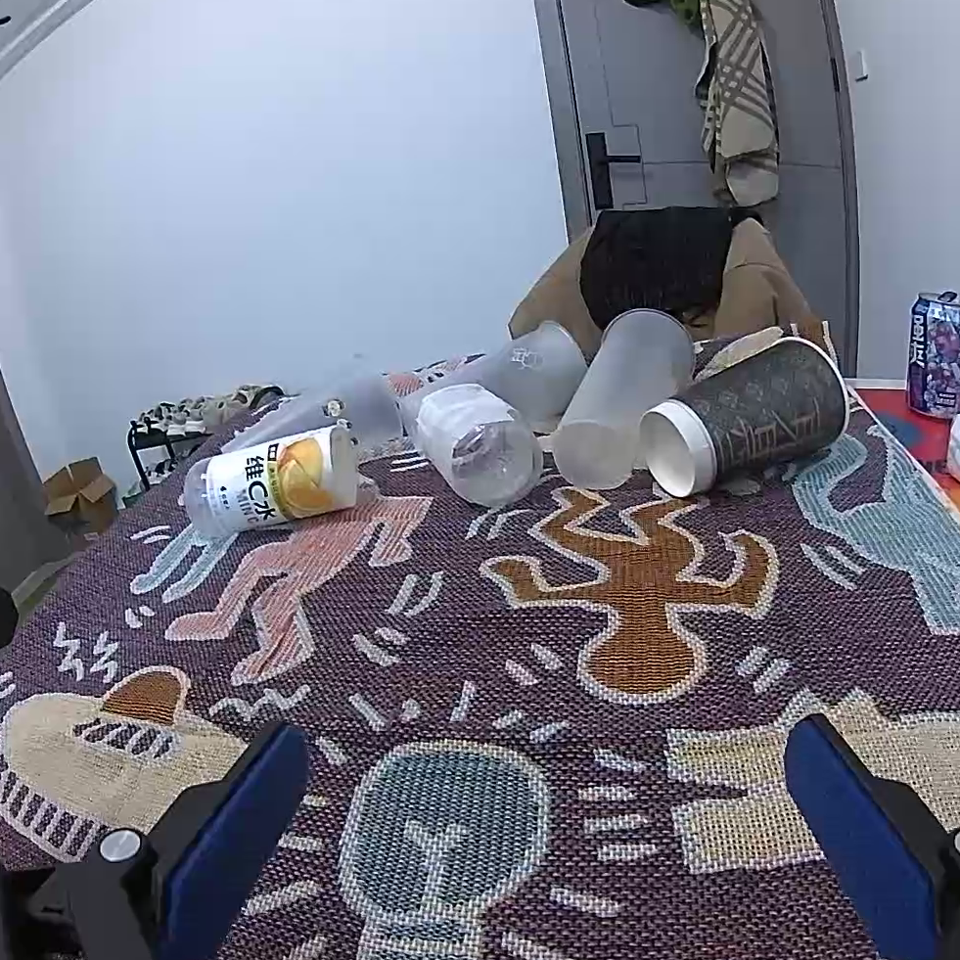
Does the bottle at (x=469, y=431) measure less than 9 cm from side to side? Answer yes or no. Yes.
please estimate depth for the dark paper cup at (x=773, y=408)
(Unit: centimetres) About 36.6 cm.
